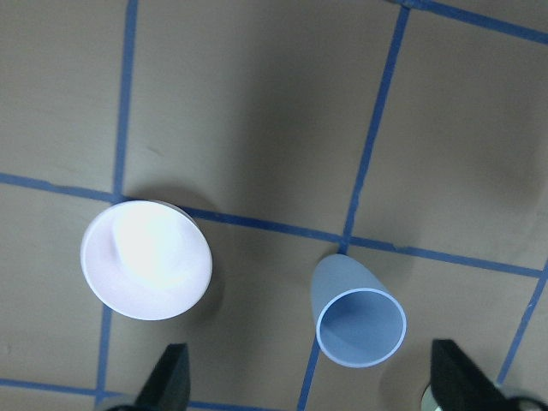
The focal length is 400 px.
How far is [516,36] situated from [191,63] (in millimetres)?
367

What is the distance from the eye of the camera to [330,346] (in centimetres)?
41.6

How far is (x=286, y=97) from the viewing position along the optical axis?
44.2cm

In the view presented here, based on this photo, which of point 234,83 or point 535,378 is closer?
point 234,83

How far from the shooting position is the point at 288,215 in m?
0.474

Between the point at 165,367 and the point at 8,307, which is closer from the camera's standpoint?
the point at 165,367

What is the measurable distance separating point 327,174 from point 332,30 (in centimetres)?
15.7

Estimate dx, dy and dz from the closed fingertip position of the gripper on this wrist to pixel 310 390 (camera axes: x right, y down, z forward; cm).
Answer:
(3.3, 19.0, 37.4)

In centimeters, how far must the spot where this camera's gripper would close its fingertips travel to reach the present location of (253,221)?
31.6

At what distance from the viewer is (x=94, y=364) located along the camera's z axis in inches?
19.49

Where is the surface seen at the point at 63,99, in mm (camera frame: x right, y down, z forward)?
(-225, -114, 420)

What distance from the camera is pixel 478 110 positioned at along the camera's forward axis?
46.7 centimetres

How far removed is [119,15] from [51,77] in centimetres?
9.6

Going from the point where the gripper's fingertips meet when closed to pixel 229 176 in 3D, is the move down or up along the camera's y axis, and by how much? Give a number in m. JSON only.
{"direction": "up", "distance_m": 0.092}

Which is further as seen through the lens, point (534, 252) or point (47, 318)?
point (534, 252)

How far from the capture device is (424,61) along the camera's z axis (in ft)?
1.467

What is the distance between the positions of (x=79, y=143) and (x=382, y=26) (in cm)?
35.4

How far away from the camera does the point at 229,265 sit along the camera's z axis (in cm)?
48.1

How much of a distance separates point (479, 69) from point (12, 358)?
0.652m

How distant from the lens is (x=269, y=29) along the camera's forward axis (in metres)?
0.423

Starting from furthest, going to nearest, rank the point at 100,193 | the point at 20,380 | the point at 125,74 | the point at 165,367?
the point at 20,380, the point at 100,193, the point at 125,74, the point at 165,367

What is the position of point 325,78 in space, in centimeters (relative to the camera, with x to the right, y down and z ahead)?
(5.5, -14.3, 44.1)

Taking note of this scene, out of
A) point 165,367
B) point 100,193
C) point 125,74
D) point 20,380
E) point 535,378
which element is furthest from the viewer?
point 535,378

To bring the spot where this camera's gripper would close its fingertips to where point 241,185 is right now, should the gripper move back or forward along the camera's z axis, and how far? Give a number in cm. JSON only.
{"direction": "forward", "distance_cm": 30.0}

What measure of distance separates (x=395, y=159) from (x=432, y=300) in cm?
19.6

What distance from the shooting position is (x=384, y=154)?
46.8 centimetres

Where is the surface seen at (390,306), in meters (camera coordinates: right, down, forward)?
(0.118, 0.104, 0.412)
